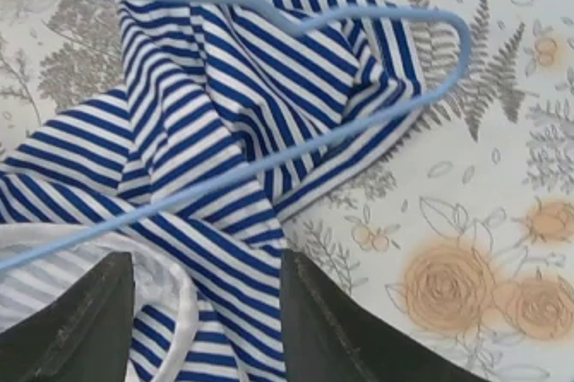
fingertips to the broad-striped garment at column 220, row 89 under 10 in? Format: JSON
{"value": true}
